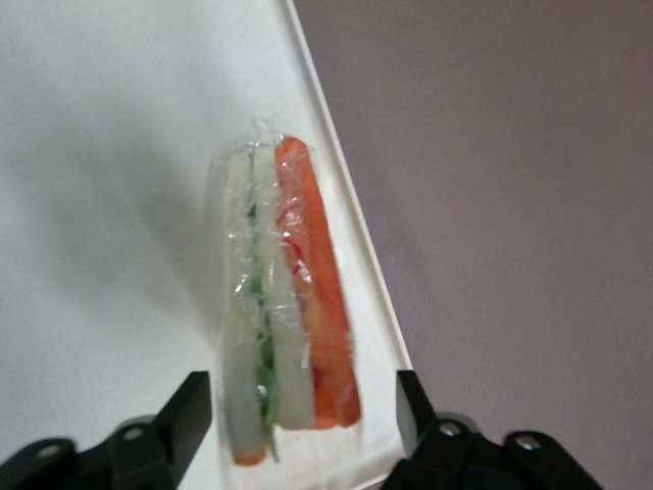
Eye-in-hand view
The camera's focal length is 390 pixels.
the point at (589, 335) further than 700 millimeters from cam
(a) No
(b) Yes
(a) No

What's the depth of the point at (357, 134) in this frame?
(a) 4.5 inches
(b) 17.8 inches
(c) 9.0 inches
(c) 9.0 inches

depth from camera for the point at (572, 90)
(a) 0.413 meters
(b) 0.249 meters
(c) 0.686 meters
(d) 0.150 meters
(b) 0.249 meters

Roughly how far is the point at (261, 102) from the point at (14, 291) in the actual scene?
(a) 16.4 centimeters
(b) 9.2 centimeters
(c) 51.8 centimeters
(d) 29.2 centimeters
(a) 16.4 centimeters

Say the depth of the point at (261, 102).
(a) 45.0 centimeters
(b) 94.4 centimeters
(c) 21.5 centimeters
(c) 21.5 centimeters

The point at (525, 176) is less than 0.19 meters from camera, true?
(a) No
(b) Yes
(a) No

